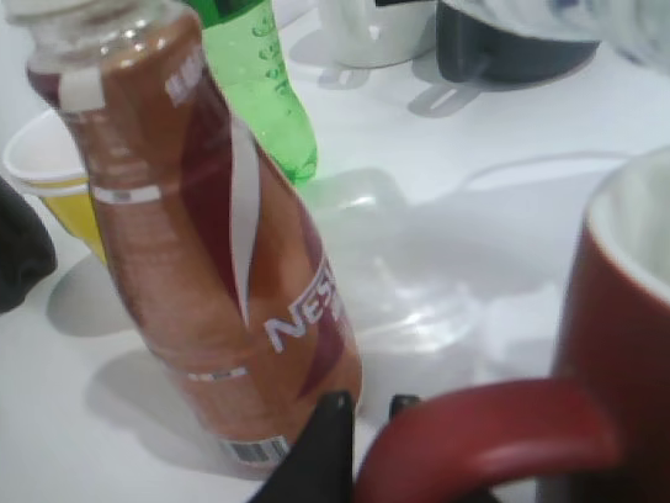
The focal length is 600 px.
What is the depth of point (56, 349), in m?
0.267
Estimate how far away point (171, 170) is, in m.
0.131
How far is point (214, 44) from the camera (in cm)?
26.4
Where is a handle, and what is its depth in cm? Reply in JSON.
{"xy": [483, 437], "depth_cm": 7.2}
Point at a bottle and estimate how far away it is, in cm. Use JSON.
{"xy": [217, 261], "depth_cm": 14.3}
